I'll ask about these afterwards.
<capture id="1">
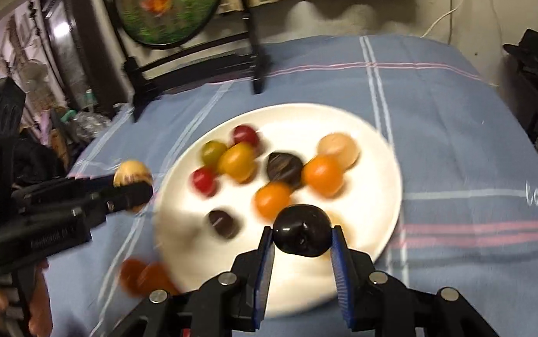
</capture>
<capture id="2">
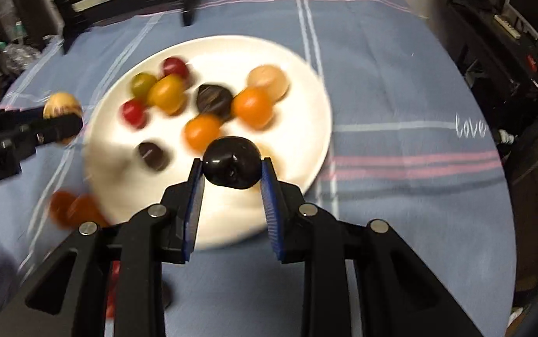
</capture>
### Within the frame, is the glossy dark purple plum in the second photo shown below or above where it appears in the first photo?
Above

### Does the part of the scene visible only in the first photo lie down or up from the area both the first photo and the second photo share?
Up

